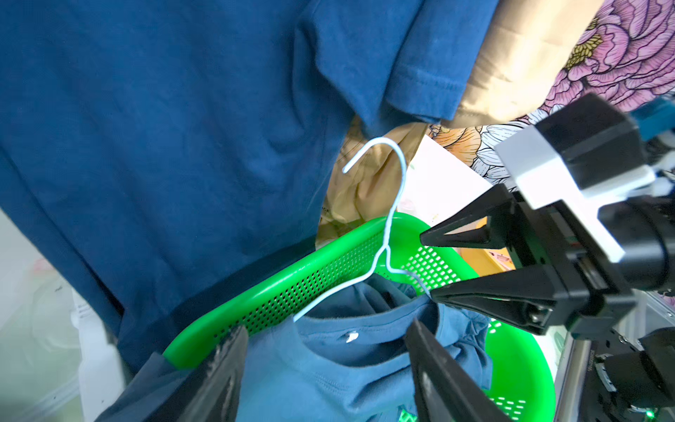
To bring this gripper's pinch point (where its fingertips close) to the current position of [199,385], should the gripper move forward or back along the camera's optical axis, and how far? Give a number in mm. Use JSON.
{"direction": "back", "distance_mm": 33}

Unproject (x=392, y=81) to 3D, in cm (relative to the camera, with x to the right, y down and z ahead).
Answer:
(4.2, -7.9, 16.1)

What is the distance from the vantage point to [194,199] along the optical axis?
0.25m

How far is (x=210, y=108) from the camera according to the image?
0.21 meters

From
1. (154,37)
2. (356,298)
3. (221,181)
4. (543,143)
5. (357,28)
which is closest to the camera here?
(543,143)

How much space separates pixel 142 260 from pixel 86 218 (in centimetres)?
6.0

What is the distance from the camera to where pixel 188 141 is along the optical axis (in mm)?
218

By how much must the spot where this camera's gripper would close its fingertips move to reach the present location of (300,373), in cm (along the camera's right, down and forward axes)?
(-2.5, 7.9, 9.9)

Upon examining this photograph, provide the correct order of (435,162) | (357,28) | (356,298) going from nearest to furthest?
(357,28), (356,298), (435,162)

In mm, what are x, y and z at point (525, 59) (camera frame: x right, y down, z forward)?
(133, -92, 161)

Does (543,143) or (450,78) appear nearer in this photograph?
(543,143)

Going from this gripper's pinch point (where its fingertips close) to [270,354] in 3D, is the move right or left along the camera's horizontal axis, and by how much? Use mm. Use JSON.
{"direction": "left", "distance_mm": 45}

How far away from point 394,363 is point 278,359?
5.42 inches

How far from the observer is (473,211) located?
0.20m

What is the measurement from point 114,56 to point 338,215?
0.27 metres

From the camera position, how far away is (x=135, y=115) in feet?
0.61

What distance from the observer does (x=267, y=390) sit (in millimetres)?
182

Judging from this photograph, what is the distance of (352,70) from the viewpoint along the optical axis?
0.15 m

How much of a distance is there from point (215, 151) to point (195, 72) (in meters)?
0.07

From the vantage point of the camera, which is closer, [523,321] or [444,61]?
[444,61]

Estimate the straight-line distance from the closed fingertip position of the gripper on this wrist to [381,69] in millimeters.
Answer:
149

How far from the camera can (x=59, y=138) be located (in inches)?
6.70

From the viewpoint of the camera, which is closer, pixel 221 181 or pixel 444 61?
pixel 444 61

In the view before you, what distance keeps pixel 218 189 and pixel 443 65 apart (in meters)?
0.23

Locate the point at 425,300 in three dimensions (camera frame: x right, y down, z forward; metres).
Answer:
(0.110, 0.104, 0.274)

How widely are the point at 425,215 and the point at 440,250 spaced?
0.18 meters

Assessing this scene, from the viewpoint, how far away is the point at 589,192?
12.0cm
